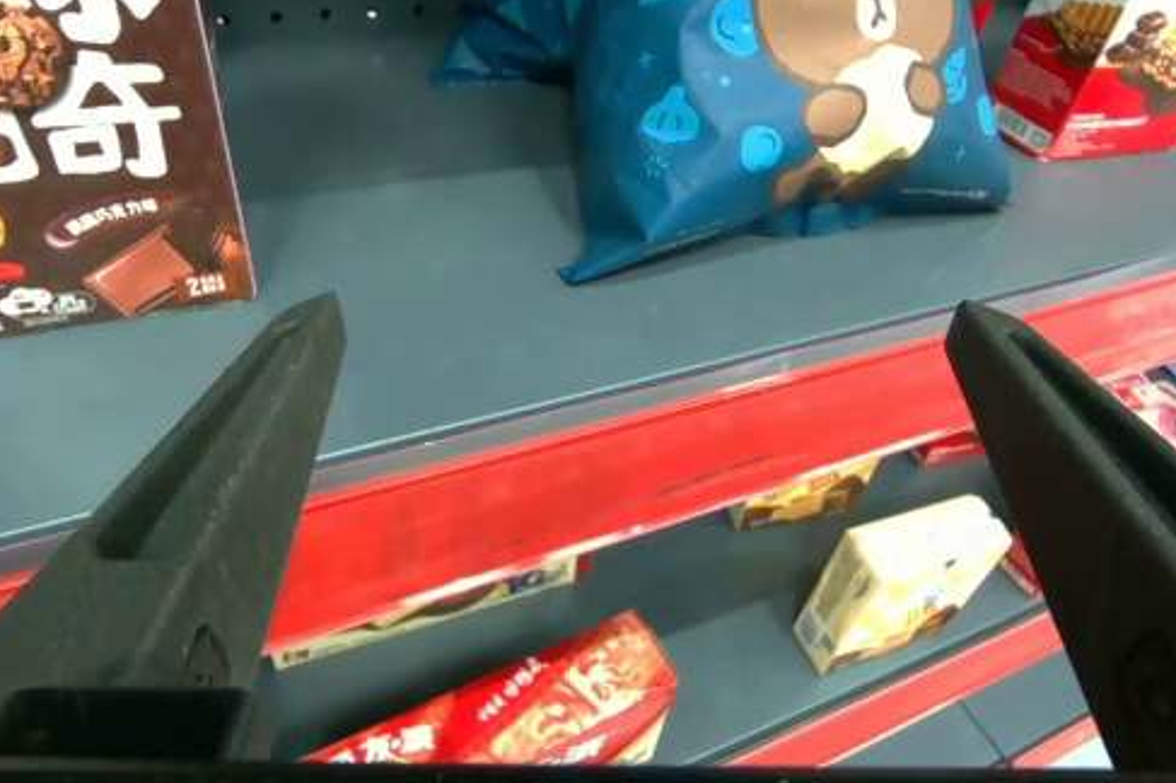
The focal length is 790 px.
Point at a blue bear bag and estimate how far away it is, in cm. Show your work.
Location: (795, 80)
Opposite edges: (577, 103), (975, 33)
Apparent size = sqrt((975 - 577)^2 + (103 - 33)^2) = 404 px
Actual size: about 14.6 cm
Depth = focal length * actual size / apparent size = 790 * 14.6 / 404 = 28.5 cm
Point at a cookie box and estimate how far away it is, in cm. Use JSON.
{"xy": [22, 109], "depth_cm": 19.2}
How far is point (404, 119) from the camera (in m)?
0.36
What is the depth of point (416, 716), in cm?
46.3
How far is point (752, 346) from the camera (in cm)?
25.4
